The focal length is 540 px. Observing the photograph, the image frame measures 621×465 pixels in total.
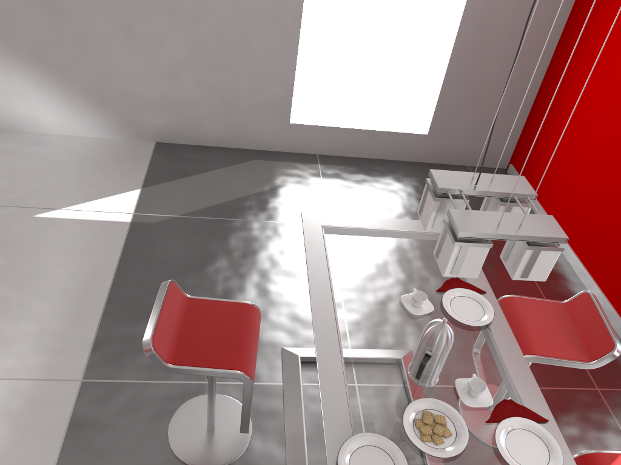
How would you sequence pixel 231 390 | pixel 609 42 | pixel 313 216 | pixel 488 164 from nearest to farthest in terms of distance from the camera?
pixel 313 216 → pixel 231 390 → pixel 609 42 → pixel 488 164

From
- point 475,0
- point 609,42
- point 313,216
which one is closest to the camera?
point 313,216

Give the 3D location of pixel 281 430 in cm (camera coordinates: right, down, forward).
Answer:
(-15, 102, 277)

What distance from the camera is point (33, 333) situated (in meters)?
3.05

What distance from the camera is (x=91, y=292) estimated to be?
3352mm

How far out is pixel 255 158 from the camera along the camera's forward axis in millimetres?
4878

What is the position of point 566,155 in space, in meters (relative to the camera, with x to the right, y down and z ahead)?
(2.09, -0.62, 4.38)

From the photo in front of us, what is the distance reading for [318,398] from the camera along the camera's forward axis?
2950 mm

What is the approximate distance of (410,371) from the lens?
6.19 feet

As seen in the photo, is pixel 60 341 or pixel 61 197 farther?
pixel 61 197

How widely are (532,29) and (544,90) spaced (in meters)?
0.55

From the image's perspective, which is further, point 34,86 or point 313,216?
point 34,86

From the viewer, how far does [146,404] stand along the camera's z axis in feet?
9.15

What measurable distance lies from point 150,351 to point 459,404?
1145 mm

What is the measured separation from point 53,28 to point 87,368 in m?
2.80

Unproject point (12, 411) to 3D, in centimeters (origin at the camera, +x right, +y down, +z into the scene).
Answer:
(-148, 89, 266)

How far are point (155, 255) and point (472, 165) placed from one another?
321cm

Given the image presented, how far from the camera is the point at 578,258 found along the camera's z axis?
415cm

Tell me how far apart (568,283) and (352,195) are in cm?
182

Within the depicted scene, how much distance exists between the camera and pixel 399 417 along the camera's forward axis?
1.75m

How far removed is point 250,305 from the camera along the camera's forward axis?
243 centimetres

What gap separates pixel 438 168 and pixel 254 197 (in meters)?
1.90
